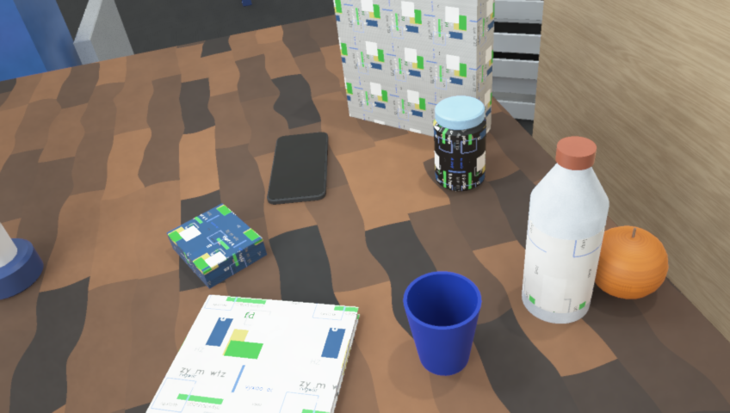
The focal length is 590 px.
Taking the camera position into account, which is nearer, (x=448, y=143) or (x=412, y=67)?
(x=448, y=143)

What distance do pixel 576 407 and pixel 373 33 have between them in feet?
1.725

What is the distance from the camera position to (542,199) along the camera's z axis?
0.492 meters

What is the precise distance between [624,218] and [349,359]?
919 millimetres

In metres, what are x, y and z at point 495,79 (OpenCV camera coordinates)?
(0.506, -0.493, 2.278)

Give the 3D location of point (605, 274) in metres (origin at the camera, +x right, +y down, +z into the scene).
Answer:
(0.223, 0.064, 0.545)

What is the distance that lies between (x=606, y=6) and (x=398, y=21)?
0.598m

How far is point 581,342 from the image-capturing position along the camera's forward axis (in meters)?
0.536

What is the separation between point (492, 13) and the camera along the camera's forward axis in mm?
726

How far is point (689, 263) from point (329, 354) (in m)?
0.837

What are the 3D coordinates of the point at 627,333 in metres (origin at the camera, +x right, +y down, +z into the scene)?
(0.241, 0.117, 0.539)

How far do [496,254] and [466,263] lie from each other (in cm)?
3.6

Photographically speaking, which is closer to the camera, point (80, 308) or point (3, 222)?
point (80, 308)

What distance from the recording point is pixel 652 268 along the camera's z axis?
53.0 centimetres

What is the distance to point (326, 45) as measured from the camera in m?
1.129

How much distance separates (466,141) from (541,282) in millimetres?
208

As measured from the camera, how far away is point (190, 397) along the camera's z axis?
0.521 m

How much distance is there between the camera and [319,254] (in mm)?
667

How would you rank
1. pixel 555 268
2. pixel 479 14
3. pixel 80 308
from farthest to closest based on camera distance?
pixel 479 14, pixel 80 308, pixel 555 268

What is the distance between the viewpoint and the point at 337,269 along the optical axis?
64.4cm

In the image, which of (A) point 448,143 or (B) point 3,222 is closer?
(A) point 448,143

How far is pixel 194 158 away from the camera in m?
0.856

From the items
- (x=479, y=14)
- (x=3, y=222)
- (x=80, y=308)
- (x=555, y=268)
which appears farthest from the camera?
(x=3, y=222)
